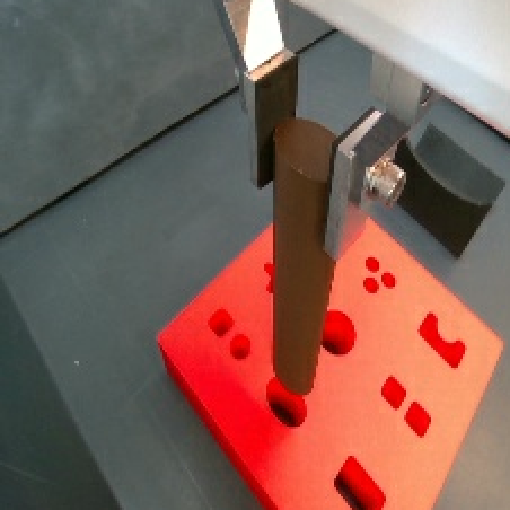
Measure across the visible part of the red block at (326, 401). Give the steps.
True span ≈ 23.3 cm
Endpoints: (248, 479), (445, 286)
Span in pixels = √((445 − 248)² + (479 − 286)²) = 276 px
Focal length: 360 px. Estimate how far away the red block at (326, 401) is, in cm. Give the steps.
Depth = focal length × true span ÷ span in pixels = 360 × 23.3 ÷ 276 = 30.4 cm
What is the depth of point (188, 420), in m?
0.320
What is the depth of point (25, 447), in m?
0.235
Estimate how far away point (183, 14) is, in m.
0.480
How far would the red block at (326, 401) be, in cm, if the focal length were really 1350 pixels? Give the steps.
Depth = focal length × true span ÷ span in pixels = 1350 × 23.3 ÷ 276 = 114.0 cm
